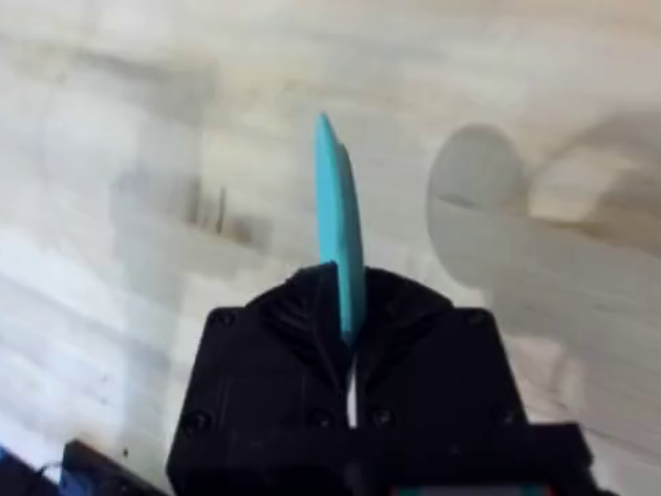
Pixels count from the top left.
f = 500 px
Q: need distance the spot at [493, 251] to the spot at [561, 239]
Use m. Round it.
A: Straight line: 0.05m.
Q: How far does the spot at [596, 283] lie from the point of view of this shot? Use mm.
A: Roughly 349mm from the viewpoint.
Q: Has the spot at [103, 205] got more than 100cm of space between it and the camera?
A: No
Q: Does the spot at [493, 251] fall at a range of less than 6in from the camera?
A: No
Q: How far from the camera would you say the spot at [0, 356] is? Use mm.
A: It's roughly 649mm from the lens.
